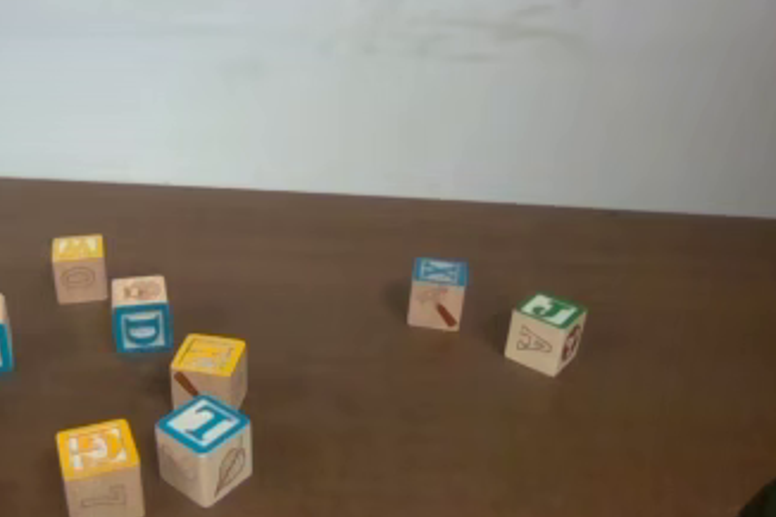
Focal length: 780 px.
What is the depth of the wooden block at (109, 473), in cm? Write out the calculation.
Real size ≈ 3.0 cm
Opposite edges: (65, 482), (140, 467)
Apparent size = √((140 − 65)² + (482 − 467)²) = 76 px
Distance from the camera = focal length × real size / apparent size = 780 × 3.0 / 76 = 30.8 cm
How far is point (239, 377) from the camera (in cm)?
38.1
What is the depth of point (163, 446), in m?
0.336
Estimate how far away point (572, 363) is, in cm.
43.4
